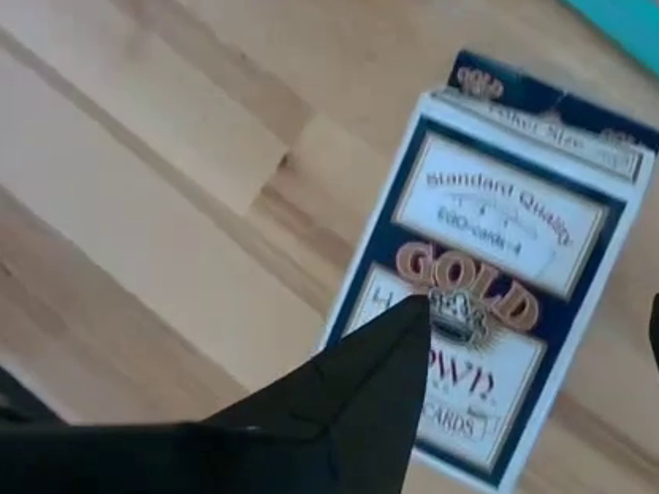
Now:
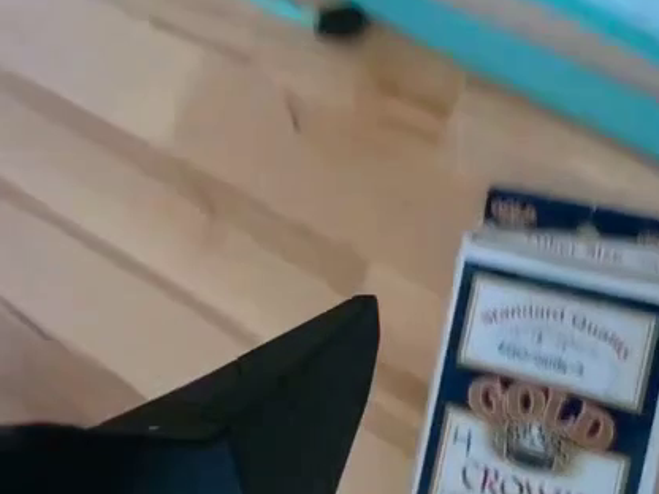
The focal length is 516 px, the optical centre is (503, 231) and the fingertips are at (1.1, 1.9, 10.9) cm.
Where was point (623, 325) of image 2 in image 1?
[570, 211]
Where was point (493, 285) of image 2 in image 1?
[444, 148]
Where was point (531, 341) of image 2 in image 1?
[473, 211]
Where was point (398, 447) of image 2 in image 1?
[306, 300]
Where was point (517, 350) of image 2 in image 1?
[457, 218]
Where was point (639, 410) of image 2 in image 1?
[567, 298]
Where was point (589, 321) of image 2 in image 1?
[537, 201]
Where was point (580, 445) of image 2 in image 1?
[502, 323]
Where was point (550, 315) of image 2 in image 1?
[498, 189]
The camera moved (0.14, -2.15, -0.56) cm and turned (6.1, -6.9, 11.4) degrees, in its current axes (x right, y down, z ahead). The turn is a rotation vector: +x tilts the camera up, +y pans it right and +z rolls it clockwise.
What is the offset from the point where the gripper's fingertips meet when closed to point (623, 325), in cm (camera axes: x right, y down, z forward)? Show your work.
Same point in image 1: (570, 211)
Lens distortion: small
Without the rotation = (570, 211) rotated by (-6.1, 6.9, -11.4) degrees = (634, 246)
Disparity in y = 246 − 325 = -79 px
Pixels from centre = 246 − 231 = 15 px
Depth = (focal length × move down − pixels from centre × move ahead) ÷ disparity = (516 × (-2.15) − 15 × (-0.56)) ÷ (-79) = (-1109.4 − (-8.4)) ÷ (-79) = -1101 ÷ (-79) = 13.9 cm
Right of the camera = (x − centre x) × depth ÷ focal length = (623 − 503) × 13.9 ÷ 516 = 3.2 cm
Down from the camera = (y − centre y) × depth ÷ focal length = (325 − 231) × 13.9 ÷ 516 = 2.5 cm
From the fingertips = (right, down, depth) − fingertips = (3.2, 2.5, 13.9) − (1.1, 1.9, 10.9) = (2.1, 0.6, 3.0) cm
Would the fingertips close on that exact spot? no
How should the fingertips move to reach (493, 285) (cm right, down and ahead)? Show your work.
Same point in image 1: (444, 148)
Lens distortion: small
Without the rotation = (444, 148) rotated by (-6.1, 6.9, -11.4) degrees = (497, 211)
Disparity in y = 211 − 285 = -74 px
Pixels from centre = 211 − 231 = -20 px
Depth = (focal length × move down − pixels from centre × move ahead) ÷ disparity = (516 × (-2.15) − (-20) × (-0.56)) ÷ (-74) = (-1109.4 − 11.2) ÷ (-74) = -1120.6 ÷ (-74) = 15.1 cm
Right of the camera = (x − centre x) × depth ÷ focal length = (493 − 503) × 15.1 ÷ 516 = -0.3 cm
Down from the camera = (y − centre y) × depth ÷ focal length = (285 − 231) × 15.1 ÷ 516 = 1.6 cm
From the fingertips = (right, down, depth) − fingertips = (-0.3, 1.6, 15.1) − (1.1, 1.9, 10.9) = (-1.4, -0.3, 4.2) cm
Would the fingertips close on that exact spot? no
